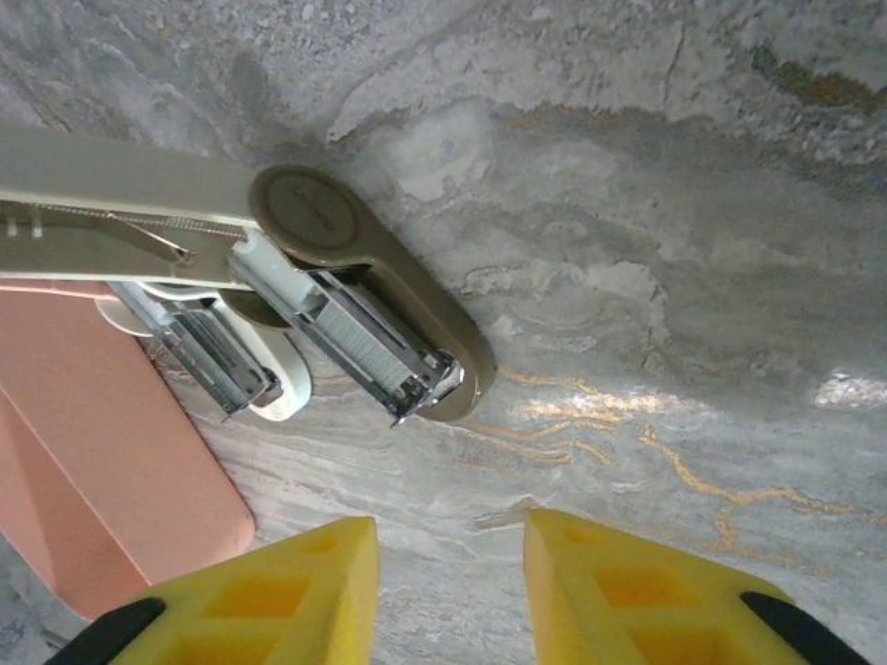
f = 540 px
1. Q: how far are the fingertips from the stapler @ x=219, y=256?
Around 7.5 centimetres, I'd say.
